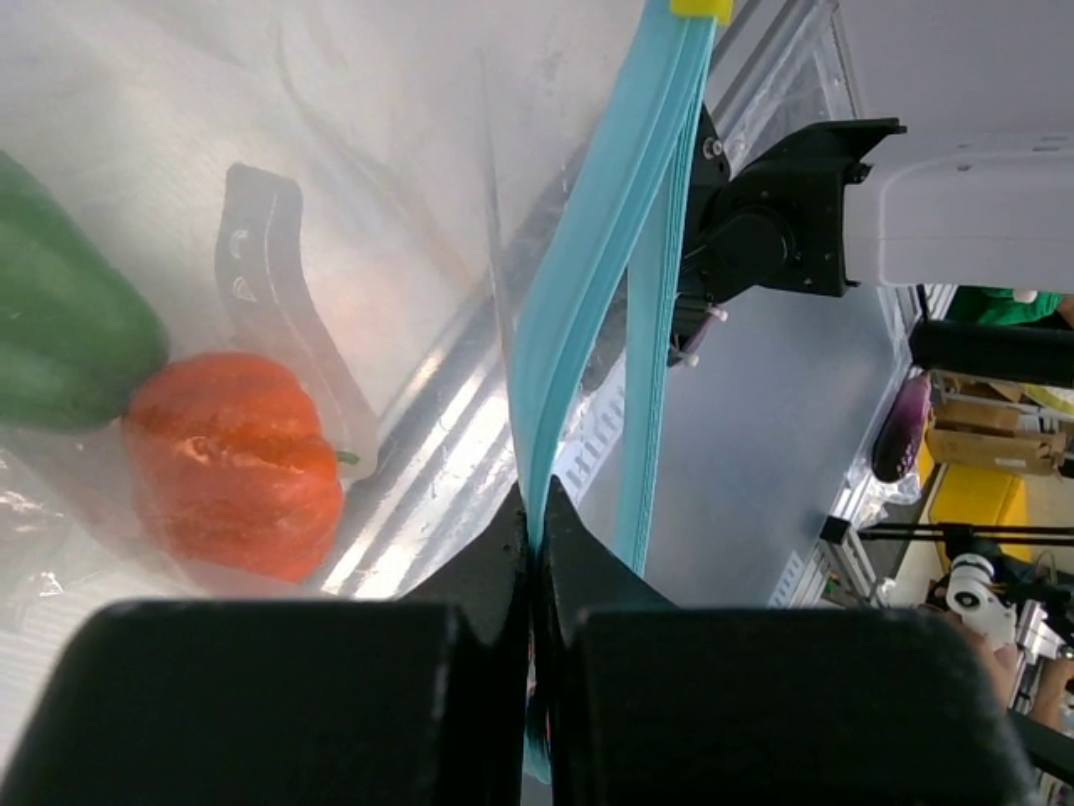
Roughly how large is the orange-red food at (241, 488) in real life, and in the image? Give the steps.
Real span ≈ 9.5 cm
Edge pixels: (201, 355), (269, 576)
Apparent span = √((269 − 201)² + (576 − 355)²) = 231 px
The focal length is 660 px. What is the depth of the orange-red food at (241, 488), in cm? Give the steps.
Depth = focal length × real span ÷ apparent span = 660 × 9.5 ÷ 231 = 27.1 cm
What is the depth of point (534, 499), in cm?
12.3
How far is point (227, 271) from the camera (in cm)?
26.2
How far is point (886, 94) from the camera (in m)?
0.588
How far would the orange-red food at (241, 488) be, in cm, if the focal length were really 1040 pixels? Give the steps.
Depth = focal length × real span ÷ apparent span = 1040 × 9.5 ÷ 231 = 42.8 cm
